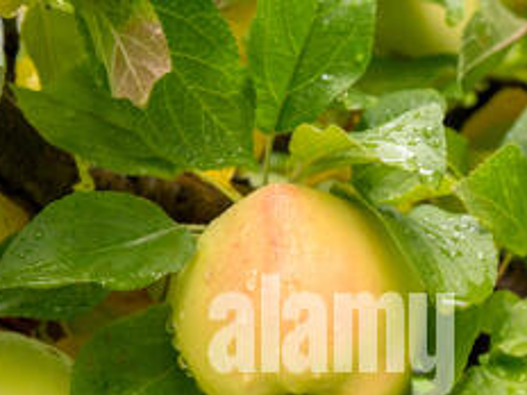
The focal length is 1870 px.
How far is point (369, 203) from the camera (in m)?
0.574
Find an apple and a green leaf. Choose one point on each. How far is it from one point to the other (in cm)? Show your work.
Apple: pixel (266, 325), depth ≈ 54.7 cm
Green leaf: pixel (94, 246), depth ≈ 56.3 cm
Difference across the image ≈ 5.8 cm
Depth difference = 56.3 - 54.7 = 1.6 cm
Total distance = √(difference across the image² + depth difference²) = √(5.8² + 1.6²) = 6.0 cm
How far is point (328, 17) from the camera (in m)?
0.581
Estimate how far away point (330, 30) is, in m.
0.581
